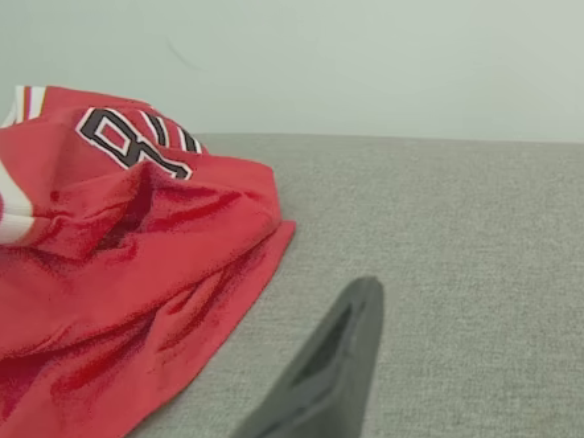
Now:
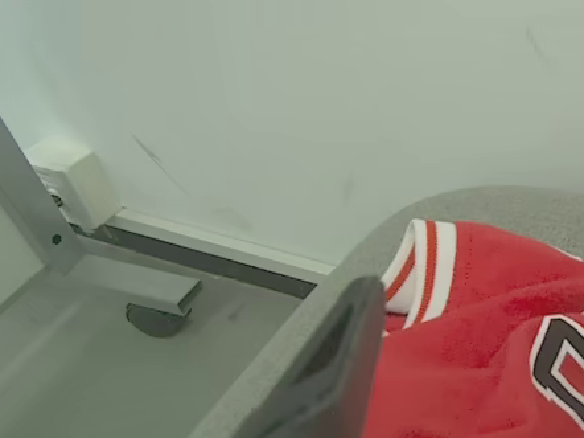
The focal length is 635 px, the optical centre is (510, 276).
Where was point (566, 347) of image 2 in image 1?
[107, 120]
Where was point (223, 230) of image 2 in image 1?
out of view
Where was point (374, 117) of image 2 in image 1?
hidden
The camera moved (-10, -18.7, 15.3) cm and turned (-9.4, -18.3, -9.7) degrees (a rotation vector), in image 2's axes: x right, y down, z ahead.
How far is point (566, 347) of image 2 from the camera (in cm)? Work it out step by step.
In image 1: (107, 120)
Lens distortion: too large to triangulate
Estimated depth ≈ 20.3 cm
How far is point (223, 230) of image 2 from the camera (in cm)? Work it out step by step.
In image 1: out of view, so can't triangulate
Estimated depth ≈ 70.9 cm
